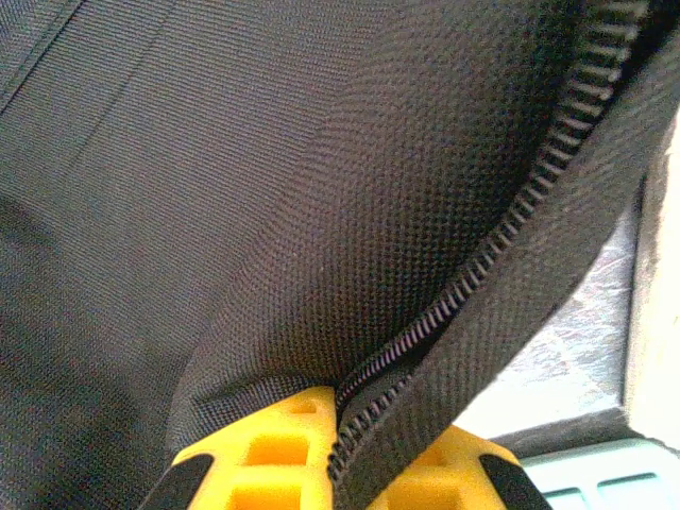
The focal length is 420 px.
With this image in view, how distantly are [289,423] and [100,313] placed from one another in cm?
12.9

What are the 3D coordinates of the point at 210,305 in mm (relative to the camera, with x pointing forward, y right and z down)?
(147, -47, 19)

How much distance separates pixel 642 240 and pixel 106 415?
0.202 m

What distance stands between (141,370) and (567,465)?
6.20 inches

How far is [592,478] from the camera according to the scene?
0.449 ft

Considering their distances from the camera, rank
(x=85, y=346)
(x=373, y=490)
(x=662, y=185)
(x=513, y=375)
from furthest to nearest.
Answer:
(x=85, y=346) → (x=513, y=375) → (x=662, y=185) → (x=373, y=490)

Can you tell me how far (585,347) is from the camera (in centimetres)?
13.6

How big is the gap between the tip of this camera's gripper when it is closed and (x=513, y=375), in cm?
7.9

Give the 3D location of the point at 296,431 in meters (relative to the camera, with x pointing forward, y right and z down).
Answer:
(0.071, -0.008, 0.031)

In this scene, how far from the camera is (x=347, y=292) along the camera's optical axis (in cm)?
8.1

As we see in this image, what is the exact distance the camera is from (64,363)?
0.553 feet

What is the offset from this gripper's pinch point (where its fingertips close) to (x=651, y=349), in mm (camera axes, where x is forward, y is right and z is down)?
(36, 96, -5)

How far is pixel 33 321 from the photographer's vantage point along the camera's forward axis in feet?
0.564

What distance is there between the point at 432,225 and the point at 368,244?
0.041ft

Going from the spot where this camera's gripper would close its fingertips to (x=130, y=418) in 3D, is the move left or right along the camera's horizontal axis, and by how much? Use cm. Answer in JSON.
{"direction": "left", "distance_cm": 8.4}

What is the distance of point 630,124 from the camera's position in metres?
0.055

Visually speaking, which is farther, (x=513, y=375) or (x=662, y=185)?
(x=513, y=375)

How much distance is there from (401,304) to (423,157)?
2.7 centimetres

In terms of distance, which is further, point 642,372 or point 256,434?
point 642,372

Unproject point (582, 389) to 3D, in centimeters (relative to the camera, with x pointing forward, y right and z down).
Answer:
(13.7, 8.0, 4.6)

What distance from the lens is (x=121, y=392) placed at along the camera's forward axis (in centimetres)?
16.3

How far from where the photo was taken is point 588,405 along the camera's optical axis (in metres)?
0.137

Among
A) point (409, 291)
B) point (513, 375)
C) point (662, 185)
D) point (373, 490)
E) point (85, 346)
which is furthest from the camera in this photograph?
point (85, 346)

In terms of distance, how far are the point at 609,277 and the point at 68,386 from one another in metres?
0.205

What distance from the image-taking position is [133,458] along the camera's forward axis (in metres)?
0.156

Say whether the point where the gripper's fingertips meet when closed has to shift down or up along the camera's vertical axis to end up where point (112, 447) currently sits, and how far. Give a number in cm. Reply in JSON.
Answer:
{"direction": "down", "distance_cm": 4.0}

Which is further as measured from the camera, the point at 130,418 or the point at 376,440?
the point at 130,418
